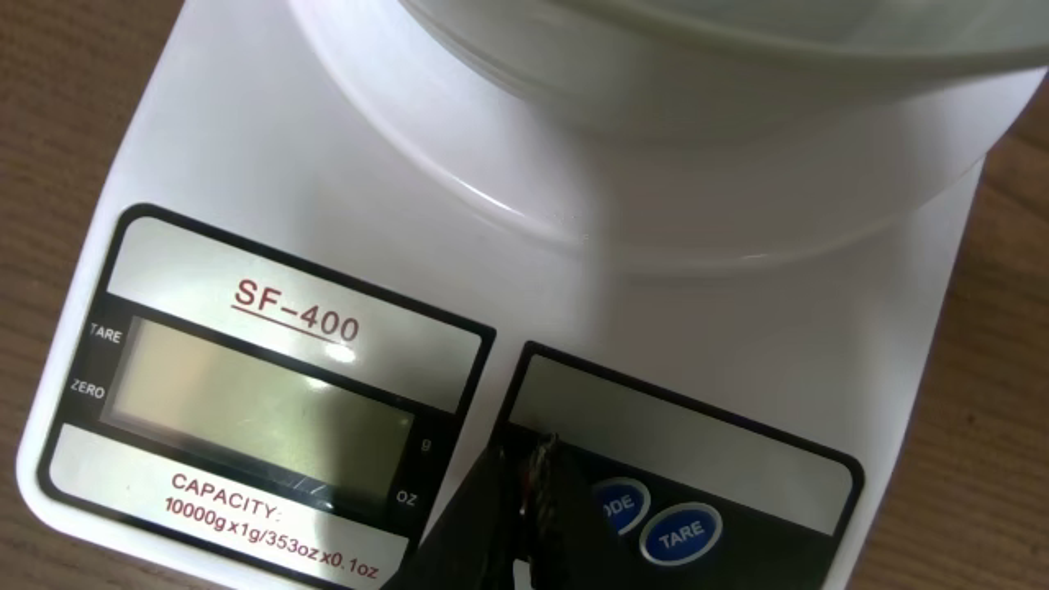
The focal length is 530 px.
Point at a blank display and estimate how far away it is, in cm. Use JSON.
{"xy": [264, 394], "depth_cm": 9.4}
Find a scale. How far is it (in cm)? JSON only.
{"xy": [215, 197], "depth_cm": 9.2}
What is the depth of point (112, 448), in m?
0.093
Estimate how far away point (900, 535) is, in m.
0.119
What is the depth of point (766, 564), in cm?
9.8
